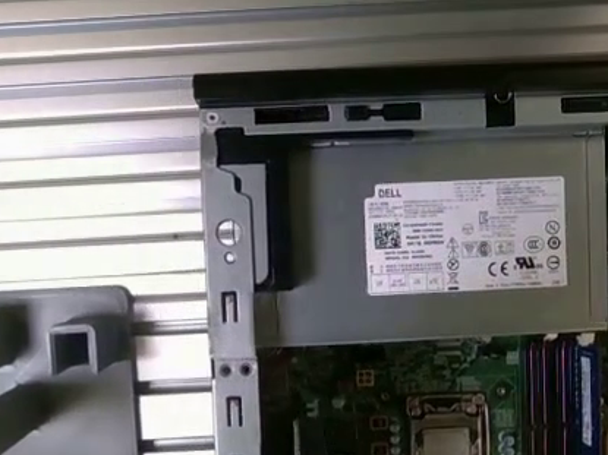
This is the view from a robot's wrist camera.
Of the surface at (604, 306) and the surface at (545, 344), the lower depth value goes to the surface at (604, 306).
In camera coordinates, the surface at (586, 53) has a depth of 15.1 inches.
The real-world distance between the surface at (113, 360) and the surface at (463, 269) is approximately 9.2 inches.
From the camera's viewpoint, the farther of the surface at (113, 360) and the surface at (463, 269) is the surface at (113, 360).
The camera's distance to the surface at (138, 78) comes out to 14.8 inches.
